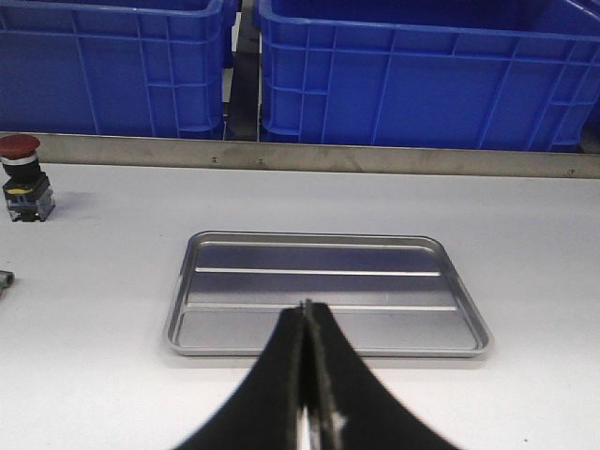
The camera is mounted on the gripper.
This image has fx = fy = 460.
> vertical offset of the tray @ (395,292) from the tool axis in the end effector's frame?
down by 12.7 centimetres
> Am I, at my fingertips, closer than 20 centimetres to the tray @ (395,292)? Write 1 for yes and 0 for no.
0
